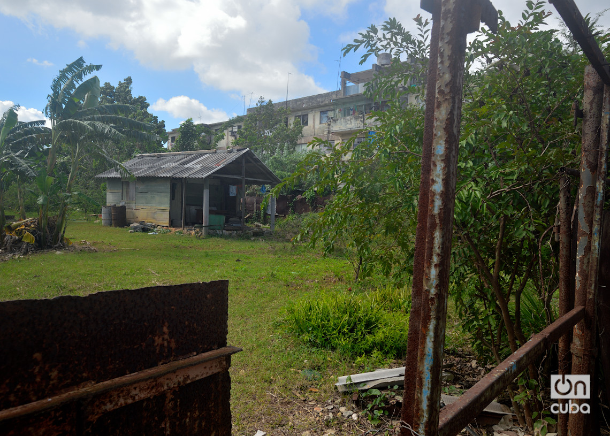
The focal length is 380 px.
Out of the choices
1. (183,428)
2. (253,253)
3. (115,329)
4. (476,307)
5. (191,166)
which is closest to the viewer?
(115,329)

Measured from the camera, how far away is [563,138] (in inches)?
101

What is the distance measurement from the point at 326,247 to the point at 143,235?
13.3 meters

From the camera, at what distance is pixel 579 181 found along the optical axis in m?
2.58

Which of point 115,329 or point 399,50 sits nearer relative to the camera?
point 115,329

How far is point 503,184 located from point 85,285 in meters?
6.84

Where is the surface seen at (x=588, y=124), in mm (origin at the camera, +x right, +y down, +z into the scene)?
(1701, -562, 2293)

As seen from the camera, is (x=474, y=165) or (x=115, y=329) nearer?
(x=115, y=329)

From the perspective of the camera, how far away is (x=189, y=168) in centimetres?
1580

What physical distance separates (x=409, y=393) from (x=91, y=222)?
20847 mm

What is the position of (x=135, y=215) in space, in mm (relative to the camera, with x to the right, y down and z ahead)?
(-7835, -124, 17672)

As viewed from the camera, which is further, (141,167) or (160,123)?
(160,123)

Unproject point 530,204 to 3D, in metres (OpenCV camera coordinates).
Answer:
(1.63, -0.10, 2.77)

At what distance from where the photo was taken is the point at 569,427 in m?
2.46

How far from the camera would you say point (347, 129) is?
927 inches

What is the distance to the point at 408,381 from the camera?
117 cm

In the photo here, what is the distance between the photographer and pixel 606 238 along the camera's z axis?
97.9 inches

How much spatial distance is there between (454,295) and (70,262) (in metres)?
8.82

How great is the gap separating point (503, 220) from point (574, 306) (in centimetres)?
67

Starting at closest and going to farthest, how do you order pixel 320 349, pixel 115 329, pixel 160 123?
pixel 115 329 → pixel 320 349 → pixel 160 123

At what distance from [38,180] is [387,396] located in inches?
434

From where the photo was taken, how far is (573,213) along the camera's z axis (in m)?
2.49

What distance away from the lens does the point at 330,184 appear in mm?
3154
